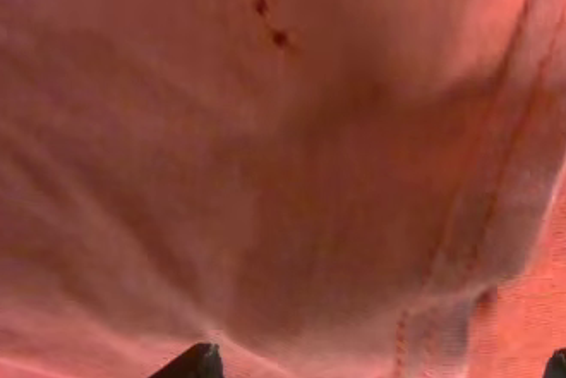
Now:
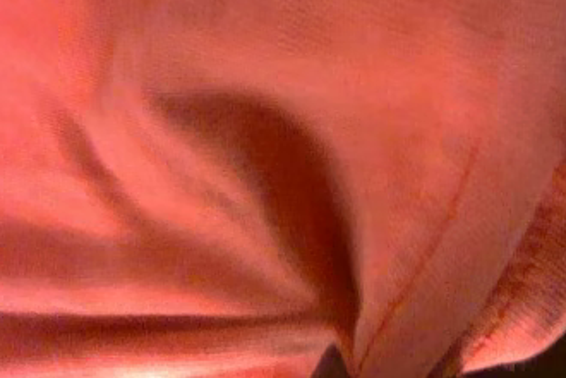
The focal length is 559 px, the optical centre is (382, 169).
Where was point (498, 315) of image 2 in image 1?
out of view
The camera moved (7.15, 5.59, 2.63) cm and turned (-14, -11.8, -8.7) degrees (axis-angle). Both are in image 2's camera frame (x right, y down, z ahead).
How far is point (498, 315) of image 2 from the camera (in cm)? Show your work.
Match in image 1: out of view, so can't triangulate
Estimated depth ≈ 10.9 cm
